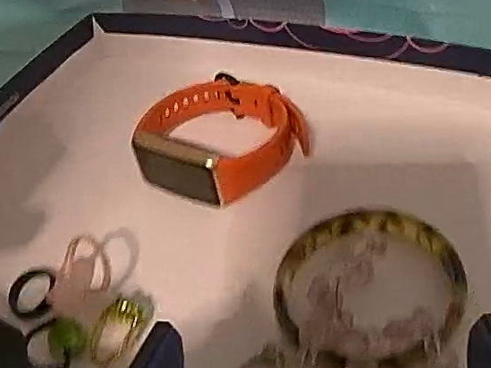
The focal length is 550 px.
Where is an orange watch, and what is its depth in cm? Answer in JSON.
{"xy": [202, 174], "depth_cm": 20.1}
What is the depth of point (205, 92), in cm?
24.7
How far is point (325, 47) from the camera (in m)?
0.25
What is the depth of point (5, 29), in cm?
38.2
